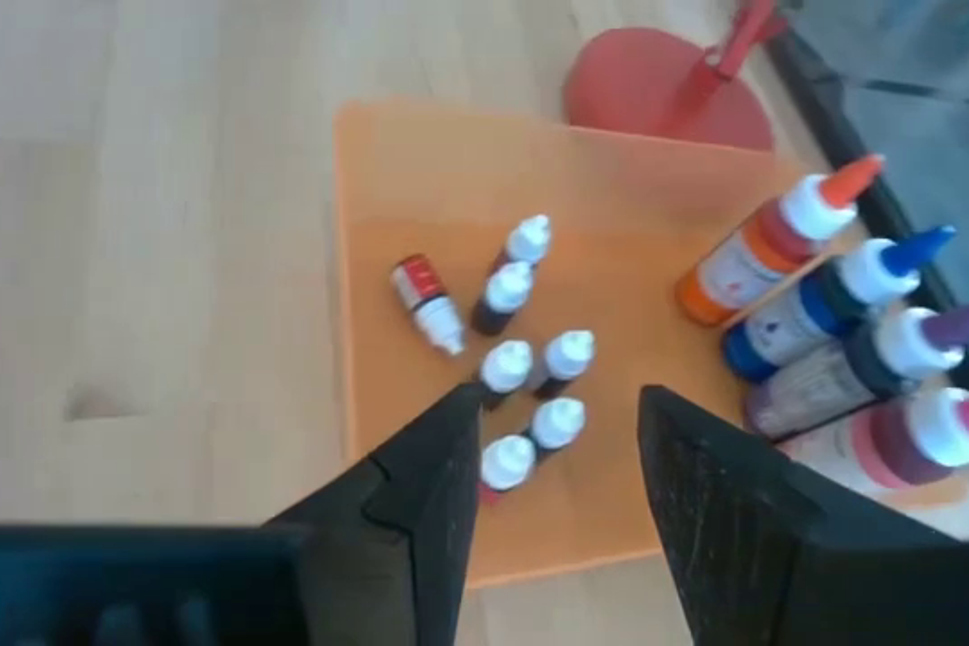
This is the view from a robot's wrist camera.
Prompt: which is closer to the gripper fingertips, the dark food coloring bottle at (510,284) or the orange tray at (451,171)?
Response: the dark food coloring bottle

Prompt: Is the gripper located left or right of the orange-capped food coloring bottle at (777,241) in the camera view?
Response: left

